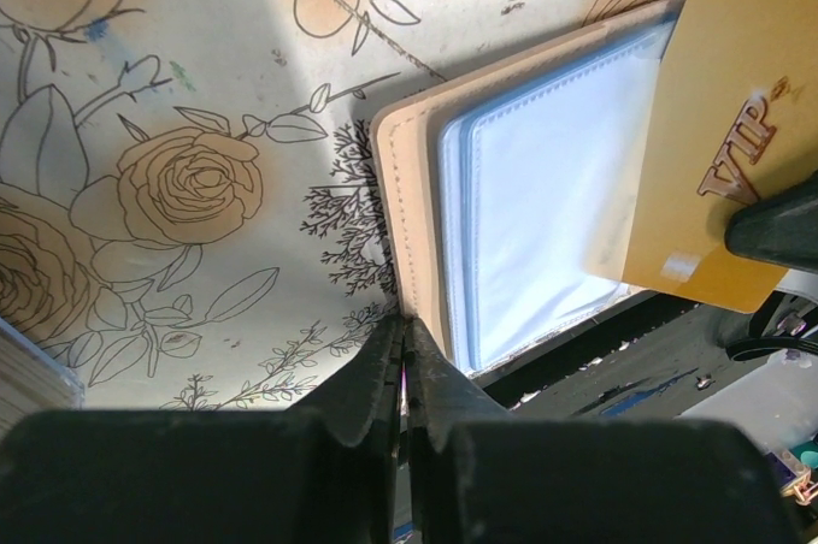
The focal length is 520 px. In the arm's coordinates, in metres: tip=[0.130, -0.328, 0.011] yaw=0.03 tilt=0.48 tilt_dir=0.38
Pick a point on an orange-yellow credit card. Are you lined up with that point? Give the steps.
Orange-yellow credit card: pixel (787, 92)
Going straight down, the gripper lands at: (398, 322)
Error right in the picture: about 0.087 m
Error up in the picture: about 0.063 m
Picture right, in the arm's axes = (cos(yaw), sin(yaw)) = (cos(0.03), sin(0.03)) = (1.000, 0.030)
Picture up, in the arm's axes = (-sin(yaw), cos(yaw)) = (-0.030, 1.000)
Move = error right * picture right + error up * picture up = 0.087 * (1.000, 0.030) + 0.063 * (-0.030, 1.000) = (0.085, 0.066) m
Target = tip + move = (0.130, -0.328) + (0.085, 0.066) = (0.215, -0.262) m
Distance to move = sqrt(0.085^2 + 0.066^2) = 0.108 m
Lined up (within 0.02 m)? 0.108 >= 0.02, so no
